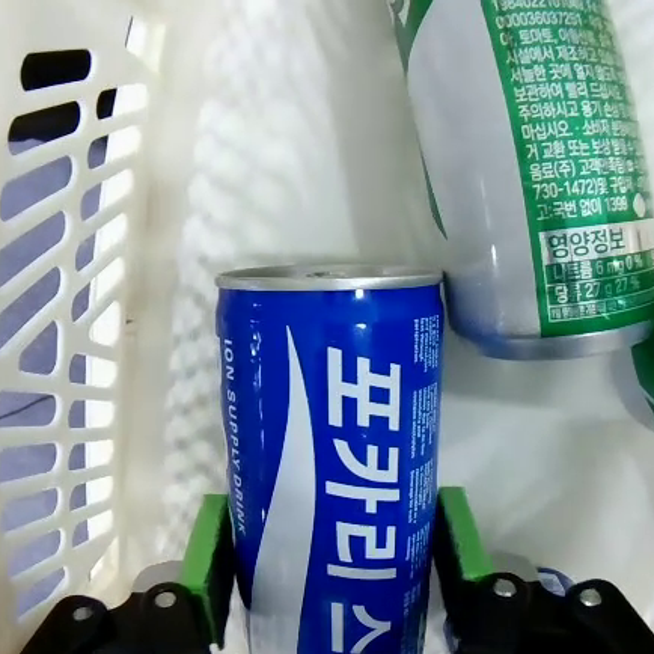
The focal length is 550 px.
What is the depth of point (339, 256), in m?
0.146
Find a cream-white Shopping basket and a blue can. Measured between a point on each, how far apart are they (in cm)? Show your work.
Cream-white Shopping basket: pixel (50, 302), depth: about 9.9 cm
Blue can: pixel (335, 498), depth: about 10.9 cm
Offset in the image plane: about 6.9 cm
Depth offset = 10.9 - 9.9 = 1.0 cm
Distance = sqrt(offset in the image plane^2 + depth offset^2) = sqrt(6.9^2 + 1.0^2) = 7.0 cm
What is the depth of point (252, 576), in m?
0.120
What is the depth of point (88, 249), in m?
0.114
